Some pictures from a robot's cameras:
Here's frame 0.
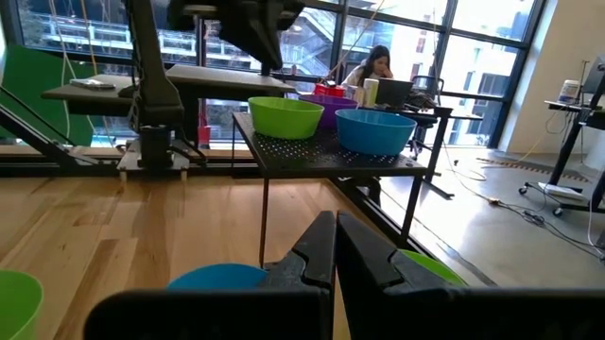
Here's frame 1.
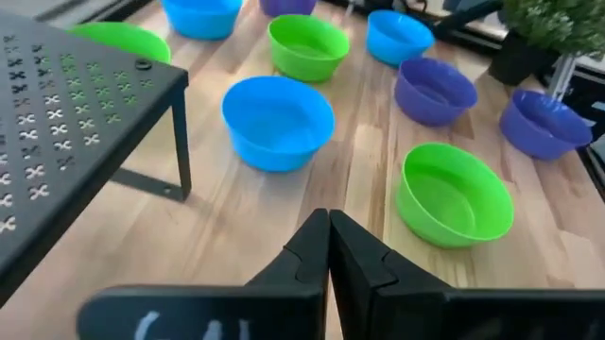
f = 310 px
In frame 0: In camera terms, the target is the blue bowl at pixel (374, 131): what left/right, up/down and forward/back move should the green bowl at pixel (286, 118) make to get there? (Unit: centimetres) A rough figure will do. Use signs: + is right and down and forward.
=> [12, 2, -3]
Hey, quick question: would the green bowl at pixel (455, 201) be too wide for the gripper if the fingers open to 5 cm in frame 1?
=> Yes
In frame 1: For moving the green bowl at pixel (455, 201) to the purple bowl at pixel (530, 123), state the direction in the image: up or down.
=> up
